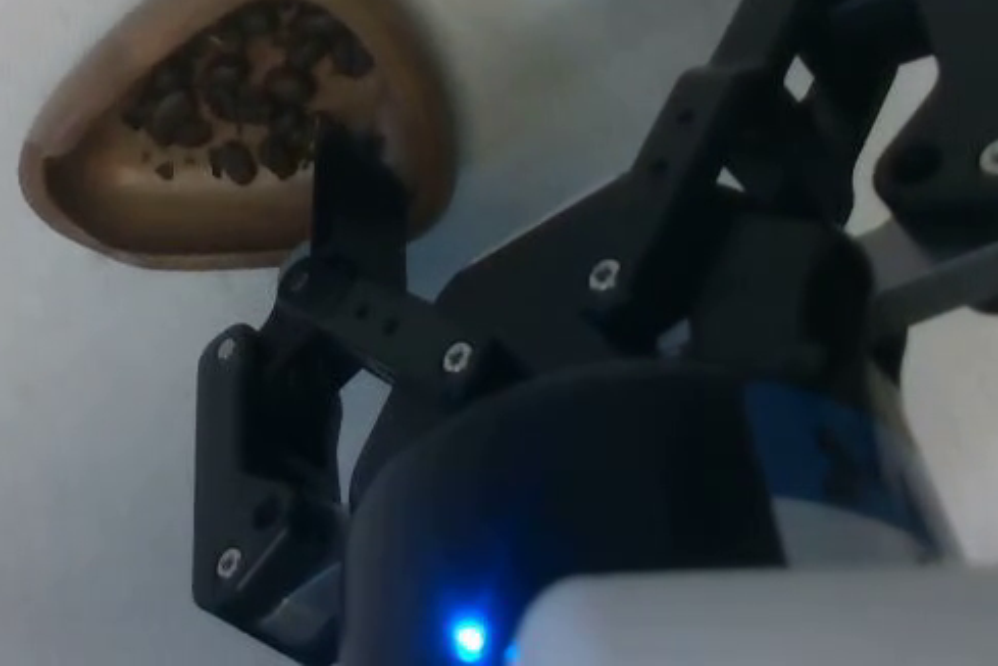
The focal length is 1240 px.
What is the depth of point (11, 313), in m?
0.313
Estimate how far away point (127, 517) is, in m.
0.356
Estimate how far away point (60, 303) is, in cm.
31.1
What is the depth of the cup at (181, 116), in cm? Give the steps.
Real size ≈ 9.3 cm
Edge pixels: (22, 154), (437, 55)
Size in the image = √((437 - 22)² + (154 - 55)²) = 427 px
Distance from the camera = focal length · real size / size in the image = 1240 · 9.3 / 427 = 27.0 cm
